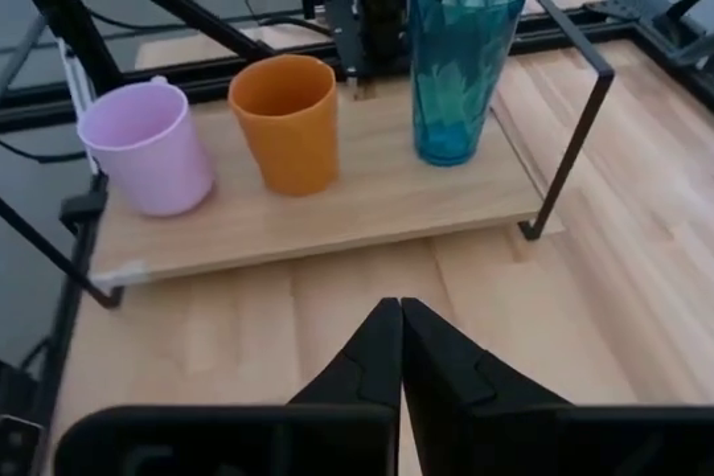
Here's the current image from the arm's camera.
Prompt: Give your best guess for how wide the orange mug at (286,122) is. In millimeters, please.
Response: about 78 mm

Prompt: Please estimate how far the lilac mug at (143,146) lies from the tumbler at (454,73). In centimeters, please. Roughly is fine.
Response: about 25 cm

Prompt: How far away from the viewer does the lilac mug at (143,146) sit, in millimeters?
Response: about 326 mm

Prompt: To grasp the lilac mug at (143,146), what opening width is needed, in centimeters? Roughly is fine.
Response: about 8 cm

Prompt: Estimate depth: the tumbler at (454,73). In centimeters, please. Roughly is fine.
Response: about 33 cm

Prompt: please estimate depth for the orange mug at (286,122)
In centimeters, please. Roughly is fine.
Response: about 33 cm

